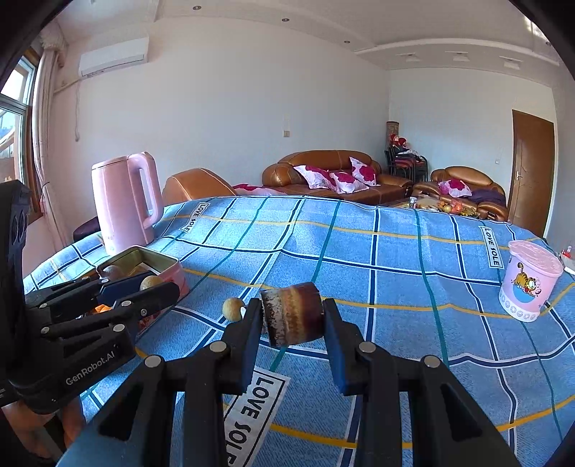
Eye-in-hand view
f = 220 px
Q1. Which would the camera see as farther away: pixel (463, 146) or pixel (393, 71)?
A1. pixel (393, 71)

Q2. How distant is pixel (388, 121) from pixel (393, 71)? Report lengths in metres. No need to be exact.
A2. 1.2

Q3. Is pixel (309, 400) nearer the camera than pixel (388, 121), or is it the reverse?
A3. pixel (309, 400)

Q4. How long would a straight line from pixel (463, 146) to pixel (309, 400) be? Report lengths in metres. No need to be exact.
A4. 4.3

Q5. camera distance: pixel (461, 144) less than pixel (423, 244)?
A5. nope

